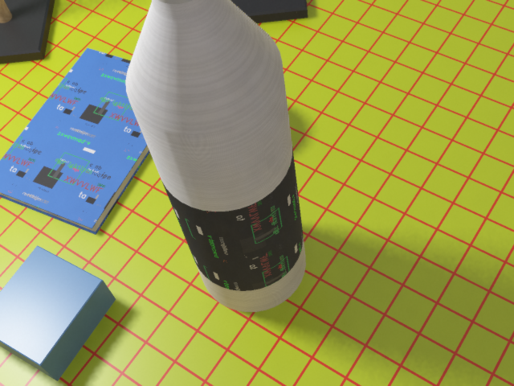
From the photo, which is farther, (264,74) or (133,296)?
(133,296)

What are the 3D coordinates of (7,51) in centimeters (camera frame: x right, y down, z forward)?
(-26.1, -14.8, 73.4)

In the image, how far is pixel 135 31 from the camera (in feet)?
2.458

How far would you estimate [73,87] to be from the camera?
0.699 m

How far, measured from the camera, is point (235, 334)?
1.809 feet

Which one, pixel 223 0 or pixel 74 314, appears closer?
pixel 223 0

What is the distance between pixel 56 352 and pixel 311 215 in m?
0.234

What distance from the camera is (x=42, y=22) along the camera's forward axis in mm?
752

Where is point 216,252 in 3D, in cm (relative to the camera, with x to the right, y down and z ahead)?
(-2.8, 4.1, 48.0)

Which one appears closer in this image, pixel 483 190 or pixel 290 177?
pixel 290 177

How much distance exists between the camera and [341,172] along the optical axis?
0.622 m

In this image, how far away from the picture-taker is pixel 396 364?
52.4 centimetres

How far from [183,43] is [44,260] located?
289 mm

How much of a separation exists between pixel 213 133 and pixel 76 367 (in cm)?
27.7

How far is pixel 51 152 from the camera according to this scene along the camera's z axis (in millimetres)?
657

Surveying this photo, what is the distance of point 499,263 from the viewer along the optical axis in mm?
558

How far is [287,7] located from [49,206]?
1.022 feet
